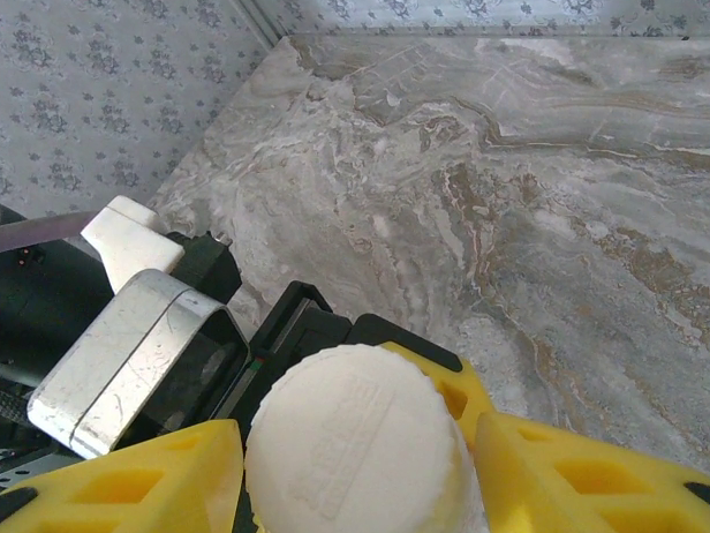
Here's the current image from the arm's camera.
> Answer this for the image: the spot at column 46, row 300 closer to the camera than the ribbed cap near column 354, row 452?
No.
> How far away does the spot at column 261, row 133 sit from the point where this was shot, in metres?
The spot at column 261, row 133 sits about 0.642 m away.
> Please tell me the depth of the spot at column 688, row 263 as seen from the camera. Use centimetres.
About 29.0 cm.
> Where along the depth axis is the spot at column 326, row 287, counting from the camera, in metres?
0.434 m.
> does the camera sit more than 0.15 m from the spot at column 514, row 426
No.
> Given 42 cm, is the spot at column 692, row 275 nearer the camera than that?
Yes.
